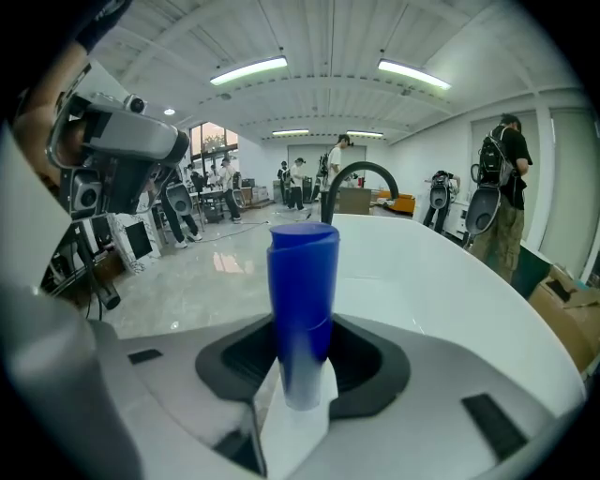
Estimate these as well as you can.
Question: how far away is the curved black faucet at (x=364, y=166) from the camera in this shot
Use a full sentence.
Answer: From the lens, the curved black faucet at (x=364, y=166) is about 1.1 feet away.

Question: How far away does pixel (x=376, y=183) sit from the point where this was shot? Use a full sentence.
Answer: Pixel (x=376, y=183) sits 16.9 feet from the camera.

